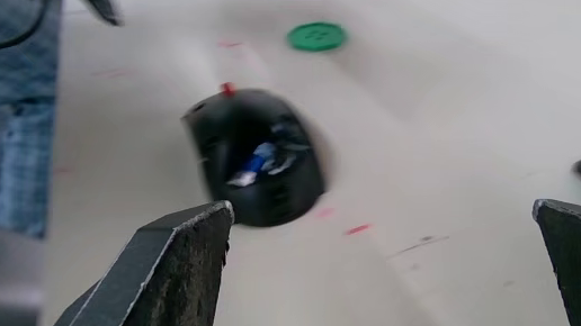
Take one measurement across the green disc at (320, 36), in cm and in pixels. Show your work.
Real span ~ 4.7 cm
Edge pixels: (288, 40), (346, 33)
Span in the image = sqrt((346 - 288)**2 + (40 - 33)**2) = 58 px
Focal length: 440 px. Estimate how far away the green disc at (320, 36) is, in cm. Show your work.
Depth = focal length * real span / span in the image = 440 * 4.7 / 58 = 35.7 cm
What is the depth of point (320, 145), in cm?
25.9
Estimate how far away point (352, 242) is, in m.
0.207
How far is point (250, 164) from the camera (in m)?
0.210
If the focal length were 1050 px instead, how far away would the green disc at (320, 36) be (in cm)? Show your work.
Depth = focal length * real span / span in the image = 1050 * 4.7 / 58 = 85.1 cm
